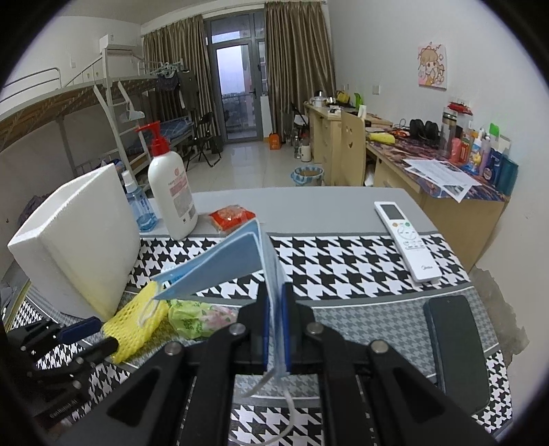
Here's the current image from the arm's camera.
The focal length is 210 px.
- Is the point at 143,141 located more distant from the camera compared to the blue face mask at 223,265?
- yes
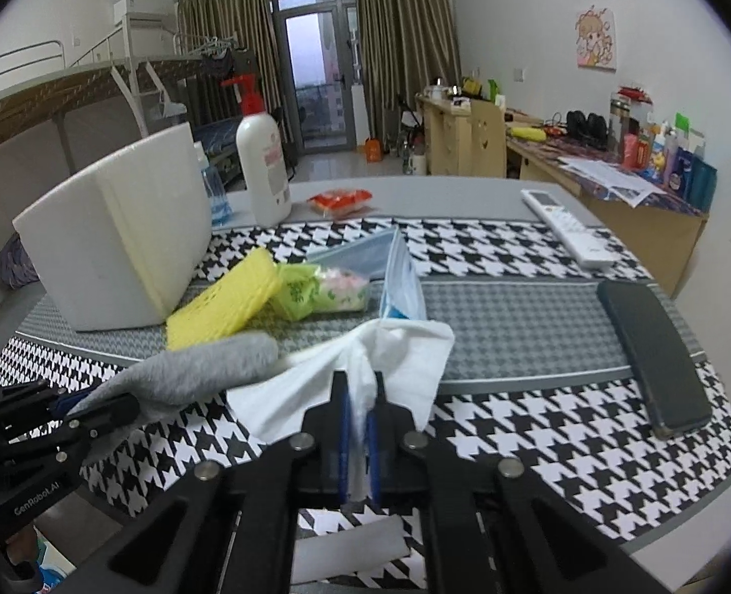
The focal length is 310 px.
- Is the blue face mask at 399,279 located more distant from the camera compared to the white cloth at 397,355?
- yes
